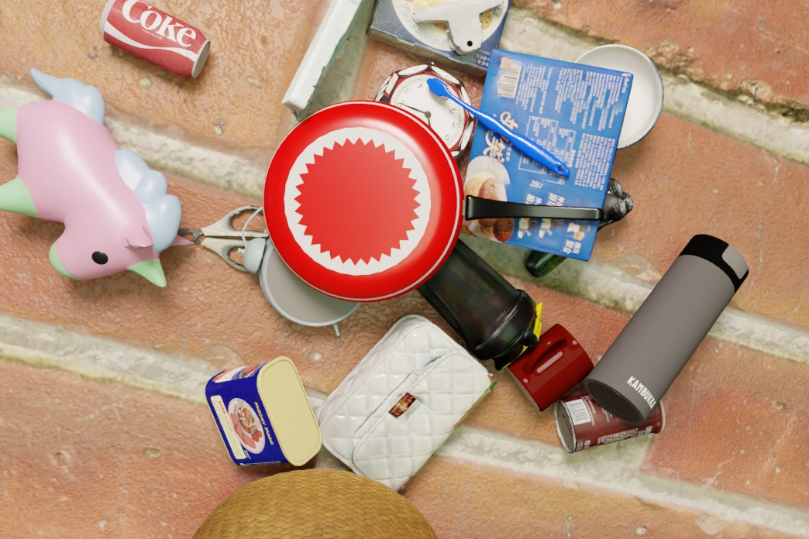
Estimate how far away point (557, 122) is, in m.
0.76
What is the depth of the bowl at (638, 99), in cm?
83.4
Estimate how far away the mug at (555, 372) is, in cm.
84.8
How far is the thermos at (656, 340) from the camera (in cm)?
85.4
